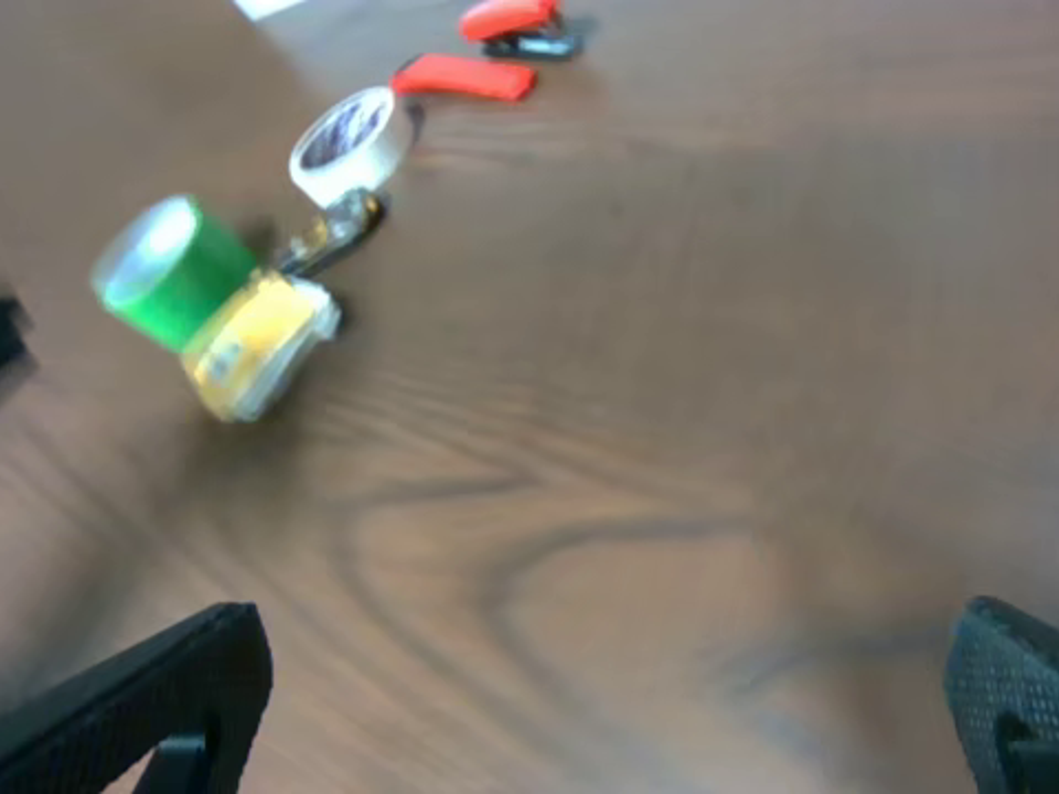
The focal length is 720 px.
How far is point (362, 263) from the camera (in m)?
0.43
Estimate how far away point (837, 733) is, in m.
0.18
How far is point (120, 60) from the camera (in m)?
0.87
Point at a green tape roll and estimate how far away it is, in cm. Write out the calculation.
Location: (175, 265)
Opposite edges: (123, 320), (215, 222)
Size in pixels = √((215 − 123)² + (320 − 222)²) = 134 px
Actual size ≈ 8.6 cm
Depth = focal length × actual size / size in pixels = 720 × 8.6 / 134 = 46.2 cm
